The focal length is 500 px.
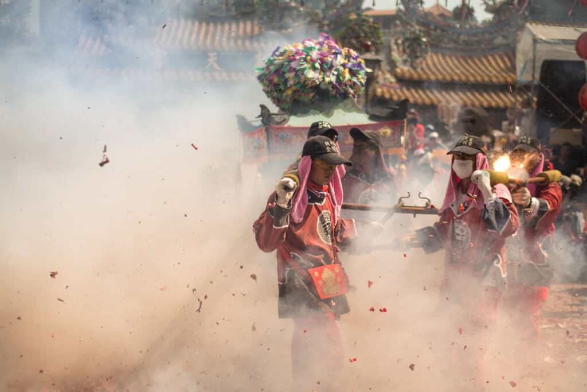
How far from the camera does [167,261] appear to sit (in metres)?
5.69

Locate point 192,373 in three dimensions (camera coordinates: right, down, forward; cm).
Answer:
(-88, 156, 440)

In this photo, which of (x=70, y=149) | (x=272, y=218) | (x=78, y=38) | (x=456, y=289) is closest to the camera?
(x=272, y=218)

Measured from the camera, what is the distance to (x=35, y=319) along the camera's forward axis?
476 cm

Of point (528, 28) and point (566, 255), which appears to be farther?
point (528, 28)

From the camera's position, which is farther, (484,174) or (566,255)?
(566,255)

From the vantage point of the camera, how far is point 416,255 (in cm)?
655

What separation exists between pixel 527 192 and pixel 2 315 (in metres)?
5.09

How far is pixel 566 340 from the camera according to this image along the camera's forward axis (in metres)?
5.64

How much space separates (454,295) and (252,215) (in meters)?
3.08

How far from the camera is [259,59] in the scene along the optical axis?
16.4 metres

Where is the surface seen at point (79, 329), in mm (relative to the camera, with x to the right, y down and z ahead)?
(-2016, 1255, 4742)

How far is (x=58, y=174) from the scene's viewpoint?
5.87 metres

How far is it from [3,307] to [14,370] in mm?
803

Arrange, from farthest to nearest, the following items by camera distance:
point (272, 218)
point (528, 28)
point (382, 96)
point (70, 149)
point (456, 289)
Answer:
point (382, 96), point (528, 28), point (70, 149), point (456, 289), point (272, 218)

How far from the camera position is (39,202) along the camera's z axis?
5.63m

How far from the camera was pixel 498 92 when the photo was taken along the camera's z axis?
53.6 feet

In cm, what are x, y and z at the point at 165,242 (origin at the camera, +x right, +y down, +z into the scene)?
(-154, 56, 602)

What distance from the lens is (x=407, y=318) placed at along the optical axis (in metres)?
5.06

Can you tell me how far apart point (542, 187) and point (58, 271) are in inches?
200

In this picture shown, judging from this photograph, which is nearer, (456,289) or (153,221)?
(456,289)

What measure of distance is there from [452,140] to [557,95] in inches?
122

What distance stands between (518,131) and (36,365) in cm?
1221
